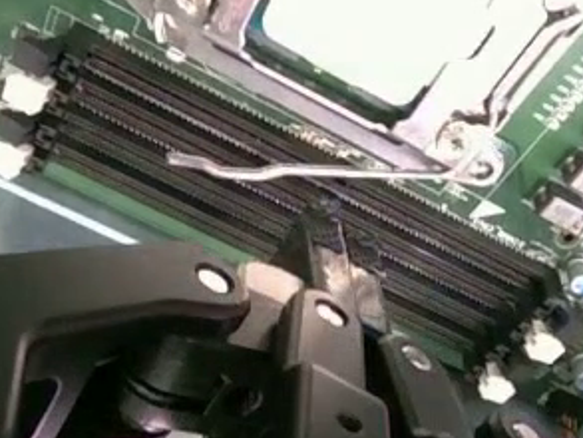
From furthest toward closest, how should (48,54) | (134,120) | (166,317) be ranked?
1. (134,120)
2. (48,54)
3. (166,317)

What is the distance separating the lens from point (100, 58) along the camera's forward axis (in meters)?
0.19

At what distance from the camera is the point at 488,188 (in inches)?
8.09

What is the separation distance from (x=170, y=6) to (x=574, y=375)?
0.15 m

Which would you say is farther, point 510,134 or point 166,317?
point 510,134

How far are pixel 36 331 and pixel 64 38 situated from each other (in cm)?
11.4

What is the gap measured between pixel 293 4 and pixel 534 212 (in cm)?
8.3

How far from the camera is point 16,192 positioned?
210mm

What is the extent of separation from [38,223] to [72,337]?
12.5 centimetres

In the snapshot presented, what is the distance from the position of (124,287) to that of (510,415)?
0.204 ft

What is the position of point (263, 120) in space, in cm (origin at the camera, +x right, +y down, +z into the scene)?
(-0.7, -2.4, 19.8)

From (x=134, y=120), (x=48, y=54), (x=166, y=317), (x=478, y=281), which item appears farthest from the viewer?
(x=478, y=281)

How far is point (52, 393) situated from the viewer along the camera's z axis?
0.303 feet

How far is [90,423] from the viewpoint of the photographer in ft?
0.34

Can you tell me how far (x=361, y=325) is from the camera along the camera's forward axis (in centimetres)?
12.7

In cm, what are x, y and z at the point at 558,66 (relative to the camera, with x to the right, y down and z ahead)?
(6.0, -3.4, 18.5)

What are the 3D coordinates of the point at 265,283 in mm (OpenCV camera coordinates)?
(-4, 11, 128)

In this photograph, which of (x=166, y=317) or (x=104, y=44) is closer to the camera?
(x=166, y=317)

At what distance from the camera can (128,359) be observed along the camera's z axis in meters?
0.10

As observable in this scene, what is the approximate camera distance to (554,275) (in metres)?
0.21

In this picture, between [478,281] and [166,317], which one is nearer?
[166,317]

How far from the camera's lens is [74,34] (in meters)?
0.19
